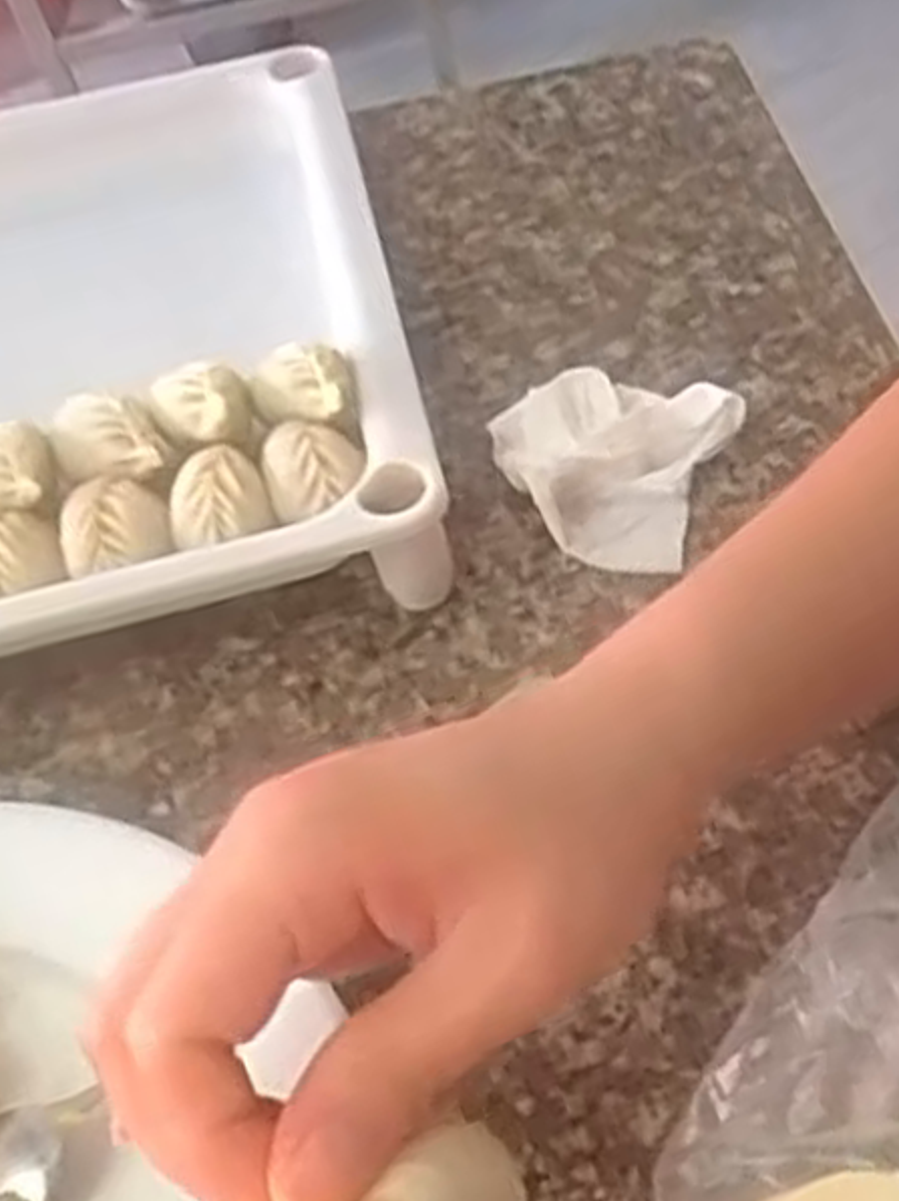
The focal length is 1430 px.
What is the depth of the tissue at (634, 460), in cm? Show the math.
Endpoints: (489, 425), (744, 424)
True size ~ 7.8 cm
Size in the image = sqrt((744 - 489)**2 + (425 - 424)**2) = 255 px
Depth = focal length * true size / size in the image = 1430 * 7.8 / 255 = 43.7 cm
